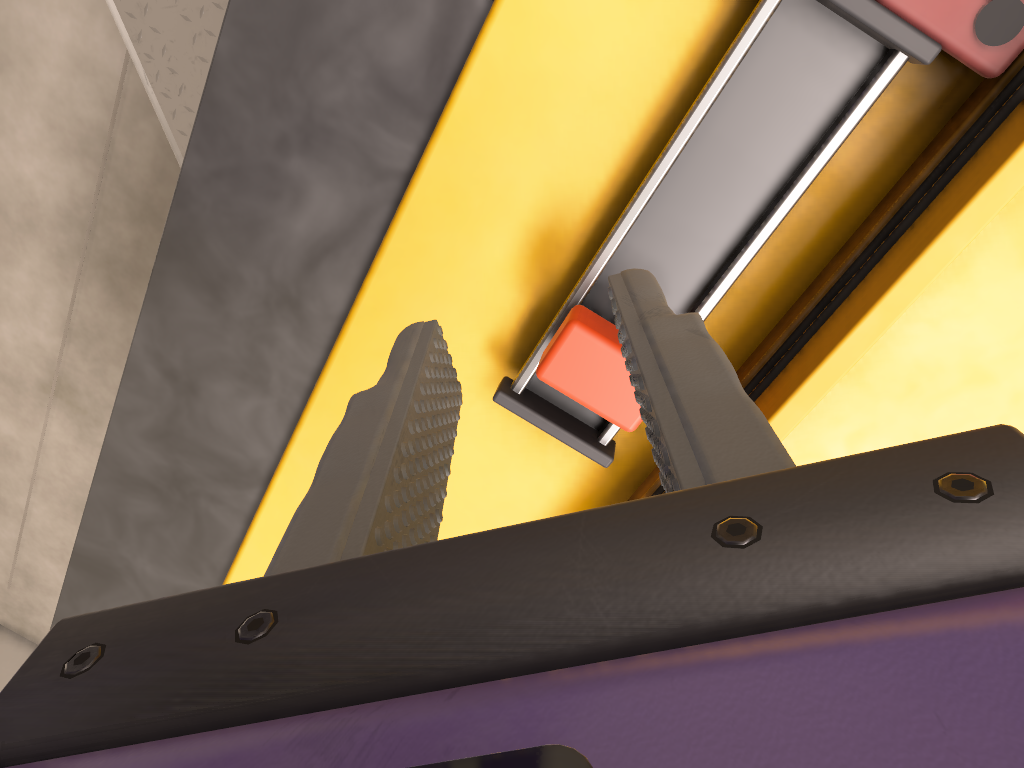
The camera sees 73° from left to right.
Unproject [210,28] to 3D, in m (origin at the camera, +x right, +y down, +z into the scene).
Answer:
(-0.434, -0.512, 1.000)

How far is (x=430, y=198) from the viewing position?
354 millimetres

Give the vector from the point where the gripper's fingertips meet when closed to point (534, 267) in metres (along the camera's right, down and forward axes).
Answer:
(0.006, -0.048, 0.174)

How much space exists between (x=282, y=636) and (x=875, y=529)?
0.058 m

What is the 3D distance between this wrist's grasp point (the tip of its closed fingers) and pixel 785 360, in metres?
0.179

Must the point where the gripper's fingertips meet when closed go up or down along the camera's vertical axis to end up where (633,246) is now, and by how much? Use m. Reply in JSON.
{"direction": "up", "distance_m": 0.053}

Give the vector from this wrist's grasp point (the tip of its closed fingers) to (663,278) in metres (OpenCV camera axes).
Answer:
(0.068, -0.039, 0.150)

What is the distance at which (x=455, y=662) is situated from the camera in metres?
0.062

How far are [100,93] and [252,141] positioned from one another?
3.834 feet

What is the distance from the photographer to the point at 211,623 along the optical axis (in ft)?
0.249

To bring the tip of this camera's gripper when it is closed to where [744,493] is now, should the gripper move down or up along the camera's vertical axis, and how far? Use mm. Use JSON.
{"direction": "down", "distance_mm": 24}

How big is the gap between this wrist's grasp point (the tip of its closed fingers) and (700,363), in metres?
0.071

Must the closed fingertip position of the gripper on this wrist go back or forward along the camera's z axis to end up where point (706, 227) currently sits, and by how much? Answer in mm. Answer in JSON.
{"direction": "forward", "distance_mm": 136}

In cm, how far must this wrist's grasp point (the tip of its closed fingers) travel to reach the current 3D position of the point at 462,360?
20.9

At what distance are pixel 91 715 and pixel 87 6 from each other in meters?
1.509

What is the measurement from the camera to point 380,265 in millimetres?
376

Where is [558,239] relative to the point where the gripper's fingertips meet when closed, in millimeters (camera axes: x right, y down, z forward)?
(18, -61, 165)

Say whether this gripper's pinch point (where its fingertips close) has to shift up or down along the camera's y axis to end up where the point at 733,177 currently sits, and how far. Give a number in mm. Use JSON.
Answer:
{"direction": "up", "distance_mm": 80}

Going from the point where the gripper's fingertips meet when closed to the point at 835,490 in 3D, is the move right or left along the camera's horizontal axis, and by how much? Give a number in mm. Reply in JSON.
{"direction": "right", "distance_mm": 27}

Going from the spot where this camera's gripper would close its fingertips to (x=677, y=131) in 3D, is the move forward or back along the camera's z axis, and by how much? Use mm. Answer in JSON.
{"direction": "forward", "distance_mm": 112}
